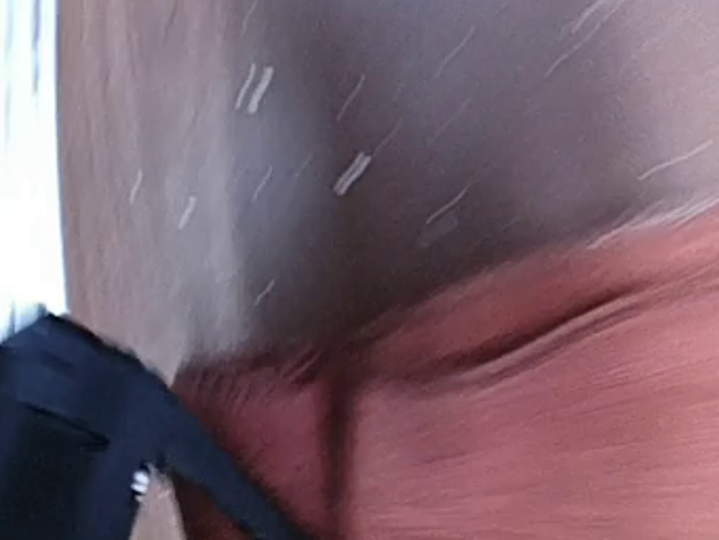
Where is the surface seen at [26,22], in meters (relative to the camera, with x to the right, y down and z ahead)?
(-0.179, -0.138, 0.346)

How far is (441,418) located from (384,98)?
0.097 metres

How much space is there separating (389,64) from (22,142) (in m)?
0.215

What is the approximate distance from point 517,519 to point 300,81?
15.3cm

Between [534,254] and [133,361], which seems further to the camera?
[534,254]

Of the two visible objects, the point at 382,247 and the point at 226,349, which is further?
the point at 226,349

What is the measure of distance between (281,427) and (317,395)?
1.4 centimetres

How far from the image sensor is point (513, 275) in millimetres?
185

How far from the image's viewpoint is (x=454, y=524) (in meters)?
0.183

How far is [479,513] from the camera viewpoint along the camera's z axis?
17.9cm

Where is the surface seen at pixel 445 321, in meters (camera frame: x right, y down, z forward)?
(0.023, 0.014, 0.193)

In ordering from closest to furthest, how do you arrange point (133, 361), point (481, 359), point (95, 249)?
point (133, 361), point (481, 359), point (95, 249)

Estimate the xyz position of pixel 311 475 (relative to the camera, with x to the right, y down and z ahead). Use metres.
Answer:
(-0.014, 0.061, 0.207)

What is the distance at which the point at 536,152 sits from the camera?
0.187 m

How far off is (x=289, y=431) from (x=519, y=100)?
4.60 inches

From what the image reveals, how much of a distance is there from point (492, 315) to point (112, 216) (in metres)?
0.173

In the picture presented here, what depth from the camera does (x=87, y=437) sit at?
0.469ft

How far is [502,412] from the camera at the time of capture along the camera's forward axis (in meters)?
0.177

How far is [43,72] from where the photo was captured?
32.9cm

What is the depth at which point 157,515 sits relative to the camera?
0.862 ft

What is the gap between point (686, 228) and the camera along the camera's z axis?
0.160 meters

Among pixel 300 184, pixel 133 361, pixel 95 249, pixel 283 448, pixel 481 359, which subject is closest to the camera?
pixel 133 361
